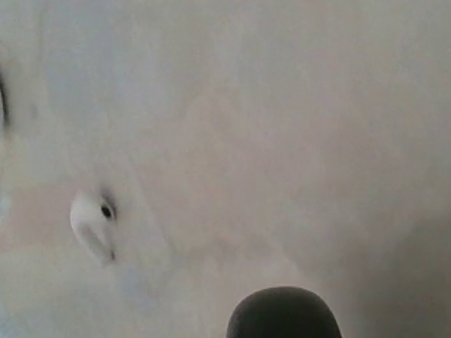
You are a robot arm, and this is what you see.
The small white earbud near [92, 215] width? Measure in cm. 1.4
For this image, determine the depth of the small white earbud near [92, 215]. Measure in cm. 21.2
